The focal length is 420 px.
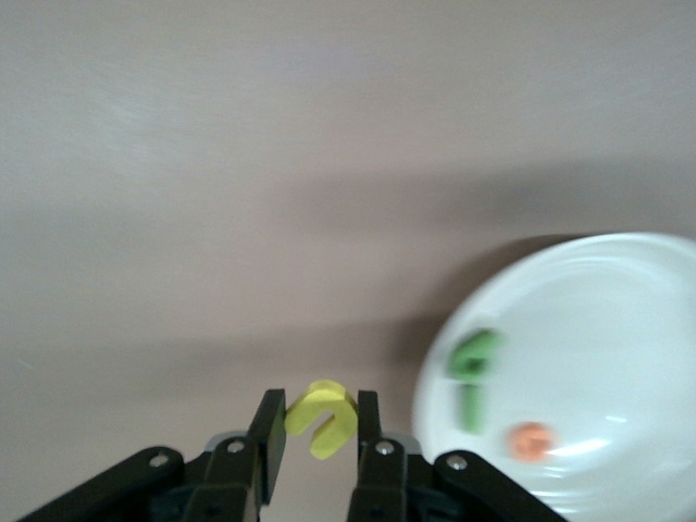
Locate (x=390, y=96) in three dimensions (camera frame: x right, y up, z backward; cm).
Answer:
(2.0, 8.5, -21.3)

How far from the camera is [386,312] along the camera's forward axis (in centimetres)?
24.2

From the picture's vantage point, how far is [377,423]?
0.13 meters

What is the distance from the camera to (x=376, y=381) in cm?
25.2

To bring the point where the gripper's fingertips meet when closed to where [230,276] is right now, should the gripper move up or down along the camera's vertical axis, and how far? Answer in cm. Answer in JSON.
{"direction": "up", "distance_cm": 5.2}

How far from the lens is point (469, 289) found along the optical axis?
0.24m

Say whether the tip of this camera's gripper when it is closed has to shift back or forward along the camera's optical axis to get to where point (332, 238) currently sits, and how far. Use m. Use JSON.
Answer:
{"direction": "forward", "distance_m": 0.067}

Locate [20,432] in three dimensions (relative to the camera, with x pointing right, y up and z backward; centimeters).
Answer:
(-20.1, -10.3, -25.4)

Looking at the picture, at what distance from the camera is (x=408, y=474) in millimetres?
108

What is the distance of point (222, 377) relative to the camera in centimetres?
24.9

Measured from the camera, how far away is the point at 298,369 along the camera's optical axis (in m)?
0.25

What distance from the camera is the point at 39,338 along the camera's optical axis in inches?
9.41

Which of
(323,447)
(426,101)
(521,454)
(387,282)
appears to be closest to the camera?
(323,447)

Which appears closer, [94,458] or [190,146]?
[190,146]

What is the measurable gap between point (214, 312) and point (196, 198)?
0.07 m

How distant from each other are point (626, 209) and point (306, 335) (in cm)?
19.3

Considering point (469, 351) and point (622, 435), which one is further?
point (622, 435)

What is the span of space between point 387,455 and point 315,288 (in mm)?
134

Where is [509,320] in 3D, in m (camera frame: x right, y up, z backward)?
(0.090, -0.033, -0.239)

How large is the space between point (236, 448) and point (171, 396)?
160 mm

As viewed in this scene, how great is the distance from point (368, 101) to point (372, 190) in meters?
0.04

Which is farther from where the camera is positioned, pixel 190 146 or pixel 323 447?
pixel 190 146

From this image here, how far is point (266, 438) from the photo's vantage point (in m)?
0.12

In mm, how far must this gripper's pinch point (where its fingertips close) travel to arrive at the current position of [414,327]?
96

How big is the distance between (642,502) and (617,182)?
201 mm

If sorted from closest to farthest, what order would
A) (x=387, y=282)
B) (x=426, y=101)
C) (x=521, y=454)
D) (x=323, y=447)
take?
(x=323, y=447) < (x=426, y=101) < (x=387, y=282) < (x=521, y=454)

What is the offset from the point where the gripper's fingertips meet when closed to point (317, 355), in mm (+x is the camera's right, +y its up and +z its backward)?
(-9, 6, -84)
